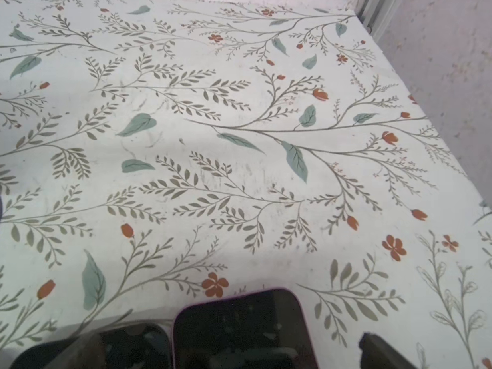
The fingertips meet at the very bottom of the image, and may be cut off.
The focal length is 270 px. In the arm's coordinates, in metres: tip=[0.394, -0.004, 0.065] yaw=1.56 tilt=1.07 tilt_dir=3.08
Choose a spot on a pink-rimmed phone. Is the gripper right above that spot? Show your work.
Pink-rimmed phone: at (237, 364)
Where the gripper would land: (220, 362)
Error right in the picture ≈ 0.009 m
Error up in the picture ≈ 0.000 m
Picture right, in the arm's axes = (cos(yaw), sin(yaw)) = (cos(1.56), sin(1.56)) = (0.011, 1.000)
Picture up, in the arm's axes = (-sin(yaw), cos(yaw)) = (-1.000, 0.011)
Move = error right × picture right + error up × picture up = 0.009 × (0.011, 1.000) + 0.000 × (-1.000, 0.011) = (0.000, 0.009) m
New position = tip + move = (0.394, -0.004) + (0.000, 0.009) = (0.394, 0.005) m
Distance to move = √(0.000² + 0.009²) = 0.009 m
Lined up (within 0.02 m)? 0.009 < 0.02, so yes
